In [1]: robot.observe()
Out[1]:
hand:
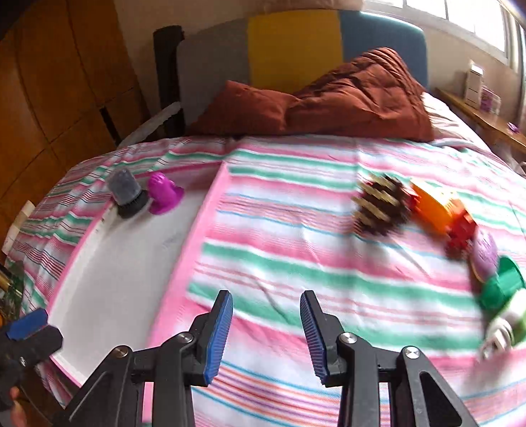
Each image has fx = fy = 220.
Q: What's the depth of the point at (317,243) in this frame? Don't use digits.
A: twenty-one centimetres
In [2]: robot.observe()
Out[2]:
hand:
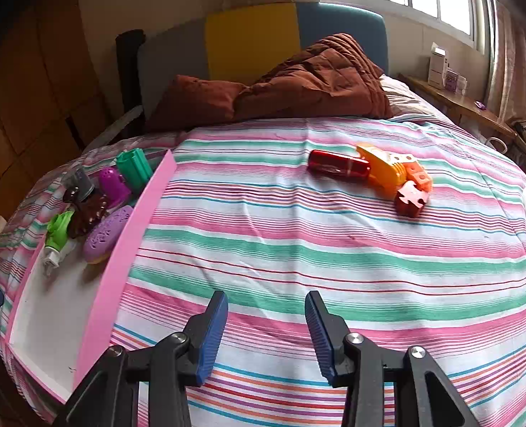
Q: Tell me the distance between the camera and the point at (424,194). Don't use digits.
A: twenty centimetres
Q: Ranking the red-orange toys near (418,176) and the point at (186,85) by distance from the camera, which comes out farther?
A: the point at (186,85)
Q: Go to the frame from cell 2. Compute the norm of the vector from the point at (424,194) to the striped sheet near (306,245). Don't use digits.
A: fifteen centimetres
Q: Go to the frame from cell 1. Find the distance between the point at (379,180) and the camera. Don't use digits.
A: twenty centimetres
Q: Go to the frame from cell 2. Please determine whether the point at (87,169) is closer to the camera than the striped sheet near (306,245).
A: no
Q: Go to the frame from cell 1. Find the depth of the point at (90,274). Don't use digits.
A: twenty-two centimetres
